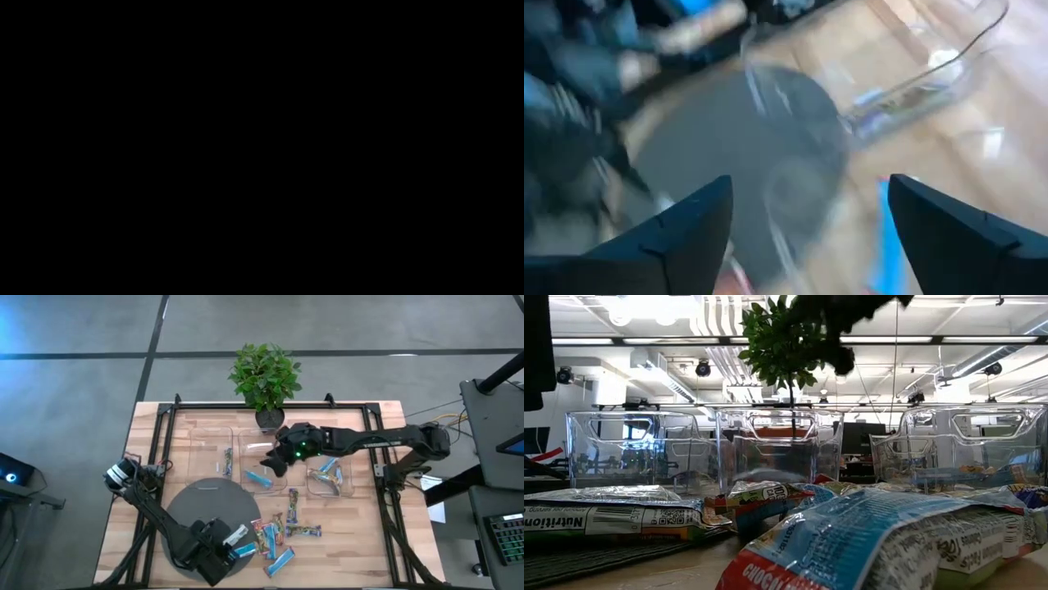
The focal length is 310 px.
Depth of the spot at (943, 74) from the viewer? 37.7 centimetres.
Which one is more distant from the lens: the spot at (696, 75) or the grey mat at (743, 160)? The spot at (696, 75).
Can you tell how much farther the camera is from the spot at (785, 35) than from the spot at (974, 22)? 13.9 centimetres.
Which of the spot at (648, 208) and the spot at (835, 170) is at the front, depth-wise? The spot at (835, 170).
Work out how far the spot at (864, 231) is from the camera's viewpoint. 33.0 centimetres.
